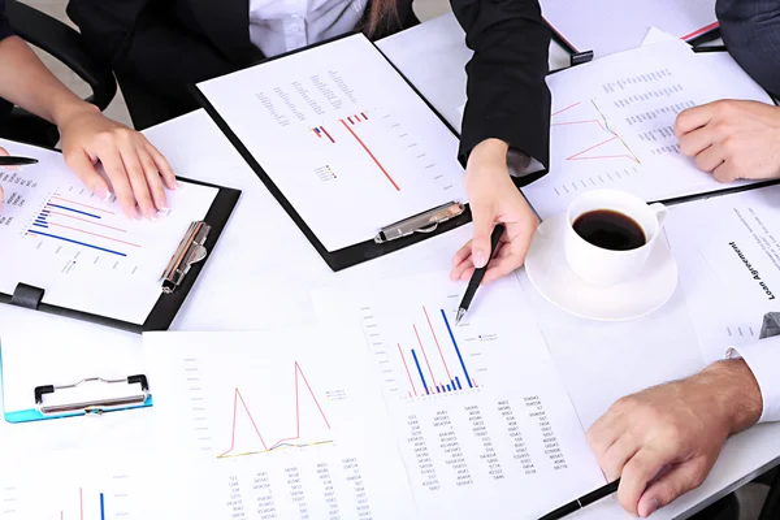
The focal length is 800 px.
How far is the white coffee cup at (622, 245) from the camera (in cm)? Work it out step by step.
Endpoints: (564, 231), (659, 231)
Actual size: about 11.7 cm
Size in pixels = 659 - 564 = 95 px
Depth = focal length * actual size / size in pixels = 800 * 11.7 / 95 = 98.5 cm
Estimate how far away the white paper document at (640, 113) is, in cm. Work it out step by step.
Endpoints: (550, 127), (770, 99)
Actual size: about 33.9 cm
Size in pixels = sqrt((770 - 550)^2 + (127 - 99)^2) = 222 px
Depth = focal length * actual size / size in pixels = 800 * 33.9 / 222 = 122.2 cm
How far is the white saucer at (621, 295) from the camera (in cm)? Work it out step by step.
Endpoints: (525, 261), (678, 280)
Actual size: about 19.3 cm
Size in pixels = sqrt((678 - 525)^2 + (280 - 261)^2) = 154 px
Depth = focal length * actual size / size in pixels = 800 * 19.3 / 154 = 100.3 cm
